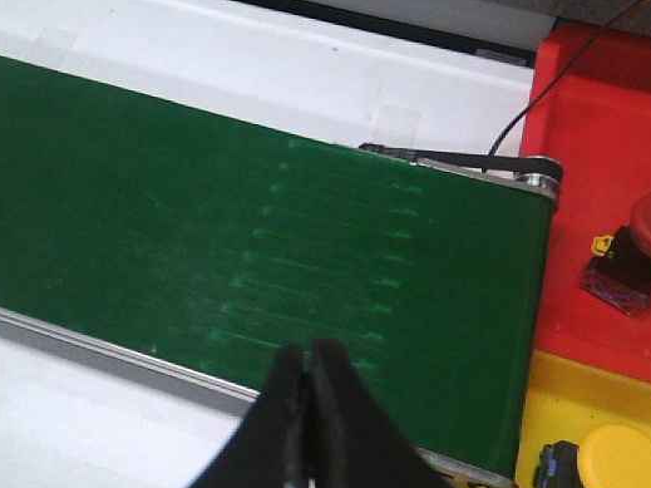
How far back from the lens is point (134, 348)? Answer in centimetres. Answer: It's about 29.4 centimetres away.
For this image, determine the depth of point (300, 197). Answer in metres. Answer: I'd estimate 0.335 metres.
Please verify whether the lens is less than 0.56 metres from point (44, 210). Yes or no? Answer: yes
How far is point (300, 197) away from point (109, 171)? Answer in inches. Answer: roughly 4.2 inches
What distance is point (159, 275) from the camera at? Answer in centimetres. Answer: About 31.2 centimetres from the camera.
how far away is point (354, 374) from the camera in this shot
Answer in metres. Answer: The camera is 0.100 metres from point (354, 374).
